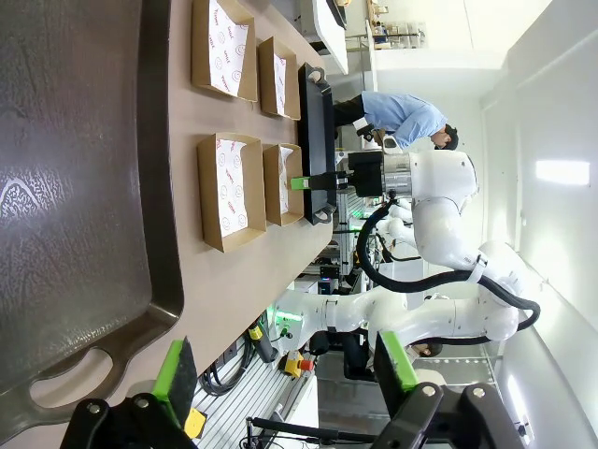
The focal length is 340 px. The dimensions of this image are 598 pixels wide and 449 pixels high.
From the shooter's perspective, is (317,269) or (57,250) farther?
(317,269)

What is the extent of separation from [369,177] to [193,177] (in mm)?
329

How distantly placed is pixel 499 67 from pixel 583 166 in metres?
2.073

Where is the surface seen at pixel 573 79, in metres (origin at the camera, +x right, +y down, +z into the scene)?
(2.295, -1.249, 1.932)

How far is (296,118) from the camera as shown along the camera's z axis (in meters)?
0.679

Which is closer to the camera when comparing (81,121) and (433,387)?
(433,387)

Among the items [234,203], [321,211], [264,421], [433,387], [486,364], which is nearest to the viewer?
[433,387]

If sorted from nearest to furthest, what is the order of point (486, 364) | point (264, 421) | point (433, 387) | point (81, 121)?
point (433, 387) < point (81, 121) < point (264, 421) < point (486, 364)

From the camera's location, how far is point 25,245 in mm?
179

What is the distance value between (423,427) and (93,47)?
32.6 cm

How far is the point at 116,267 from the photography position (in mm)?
268

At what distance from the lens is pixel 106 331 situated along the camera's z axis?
0.824 feet

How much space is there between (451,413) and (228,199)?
418 mm

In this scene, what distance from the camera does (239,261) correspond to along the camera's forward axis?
49.7 centimetres

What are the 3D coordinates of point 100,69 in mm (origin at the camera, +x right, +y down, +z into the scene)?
(-170, -136, 233)

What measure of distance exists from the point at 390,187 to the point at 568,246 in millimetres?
2774

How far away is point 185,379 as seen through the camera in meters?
0.111

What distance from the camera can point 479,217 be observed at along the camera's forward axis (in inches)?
171.58

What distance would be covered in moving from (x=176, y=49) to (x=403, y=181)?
16.99 inches

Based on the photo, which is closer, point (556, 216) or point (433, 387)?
point (433, 387)

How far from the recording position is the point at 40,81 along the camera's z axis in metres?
0.178

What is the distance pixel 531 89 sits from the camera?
2766 mm

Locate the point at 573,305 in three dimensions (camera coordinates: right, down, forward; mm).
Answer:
(2306, 642, 2109)
